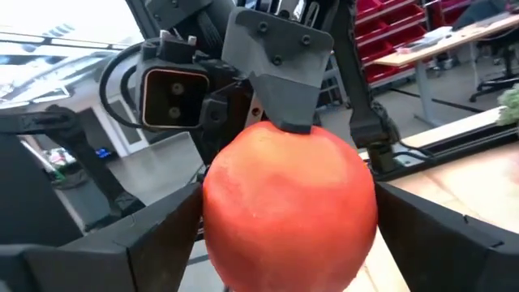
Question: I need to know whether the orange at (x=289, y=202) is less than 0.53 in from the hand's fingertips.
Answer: No.

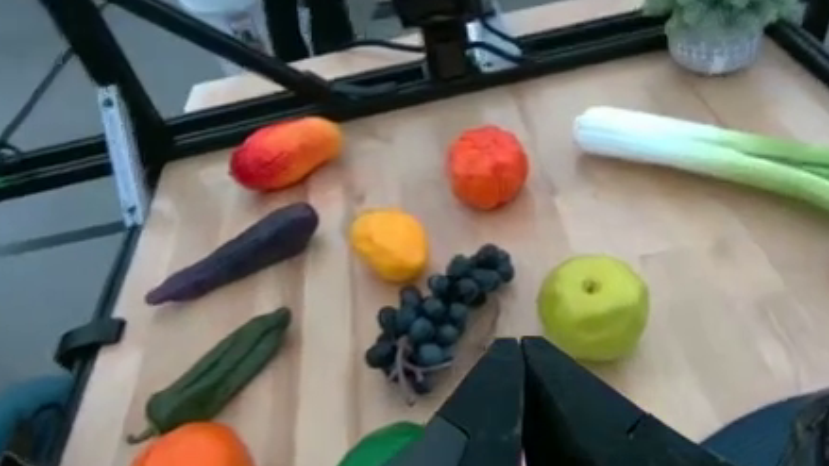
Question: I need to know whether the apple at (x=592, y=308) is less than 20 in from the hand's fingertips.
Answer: Yes.

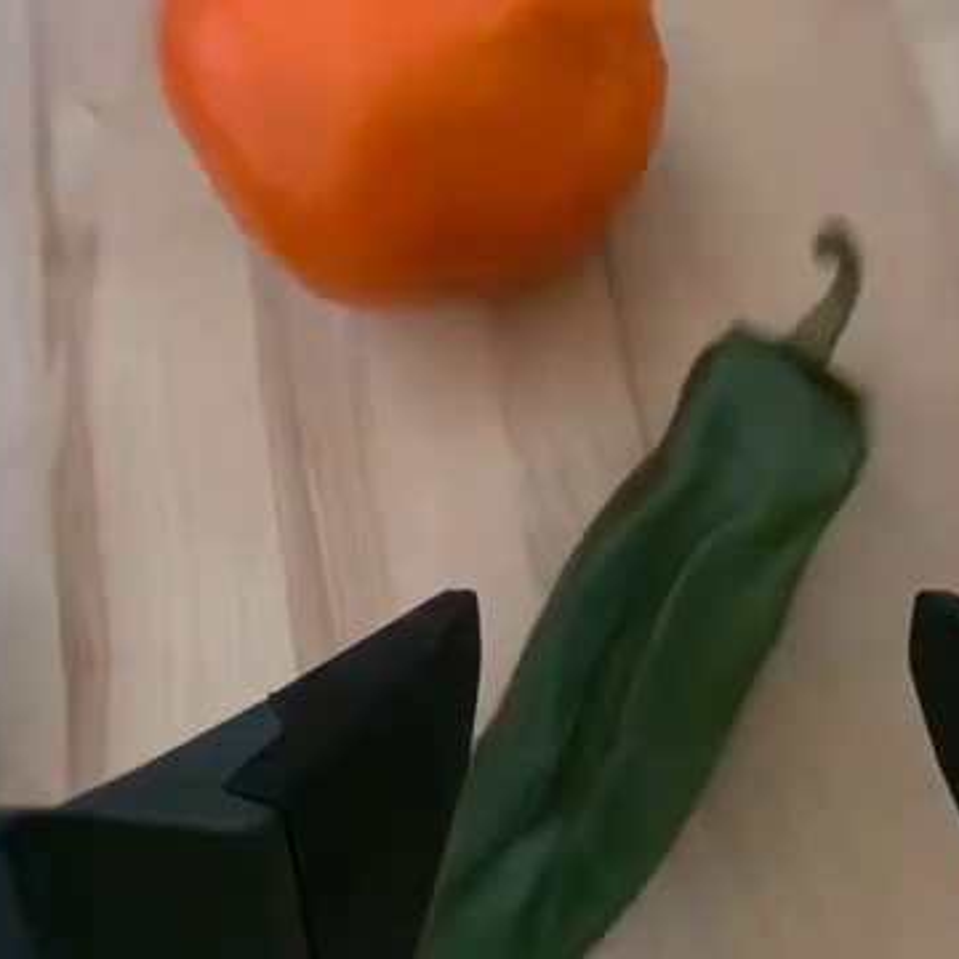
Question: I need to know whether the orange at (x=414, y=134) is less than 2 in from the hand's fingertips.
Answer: No.

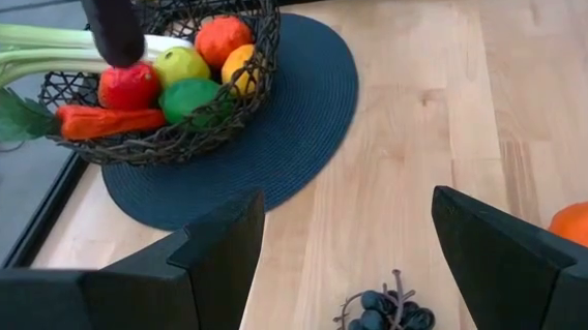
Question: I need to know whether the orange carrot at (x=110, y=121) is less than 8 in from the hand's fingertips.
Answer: No.

